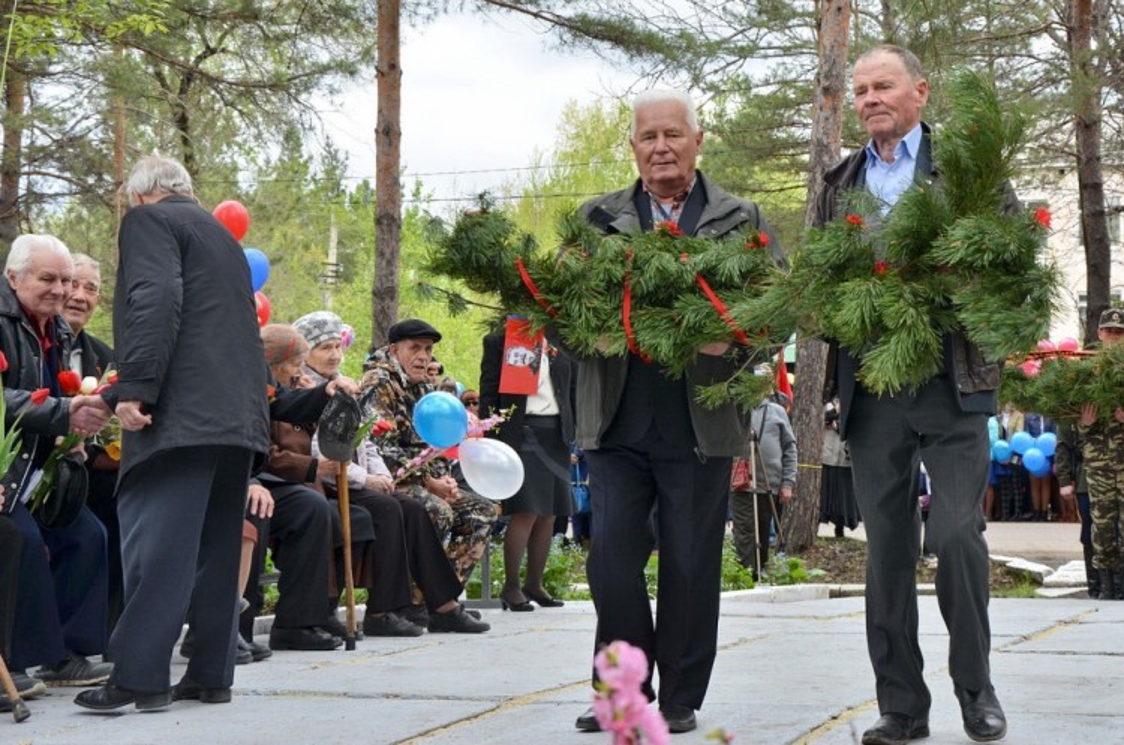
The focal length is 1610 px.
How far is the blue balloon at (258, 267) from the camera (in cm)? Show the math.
Endpoints: (249, 247), (260, 291)
Actual span ≈ 28.4 cm
Span in pixels = sqrt((260 - 249)^2 + (291 - 247)^2) = 45 px
Depth = focal length * actual span / span in pixels = 1610 * 28.4 / 45 = 1016.1 cm
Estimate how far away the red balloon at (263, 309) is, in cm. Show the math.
Endpoints: (261, 290), (265, 325)
Actual span ≈ 22.3 cm
Span in pixels = sqrt((265 - 261)^2 + (325 - 290)^2) = 35 px
Depth = focal length * actual span / span in pixels = 1610 * 22.3 / 35 = 1025.8 cm
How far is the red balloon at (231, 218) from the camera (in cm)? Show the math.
Endpoints: (219, 203), (247, 234)
Actual span ≈ 26.7 cm
Span in pixels = sqrt((247 - 219)^2 + (234 - 203)^2) = 42 px
Depth = focal length * actual span / span in pixels = 1610 * 26.7 / 42 = 1023.5 cm
